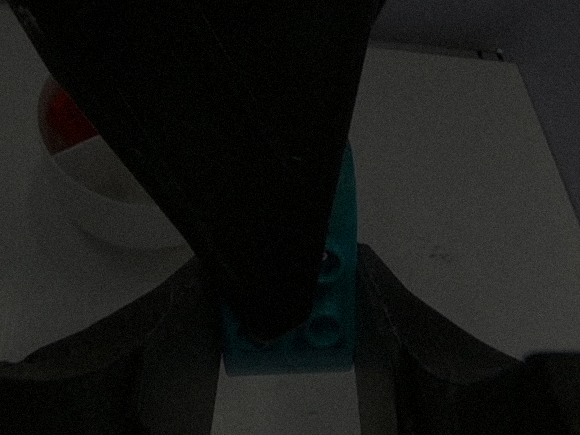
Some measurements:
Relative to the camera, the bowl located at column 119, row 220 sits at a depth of 36.0 cm.
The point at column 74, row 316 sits 39.3 cm from the camera.
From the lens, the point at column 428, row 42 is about 66.6 cm away.
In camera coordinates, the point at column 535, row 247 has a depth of 52.3 cm.
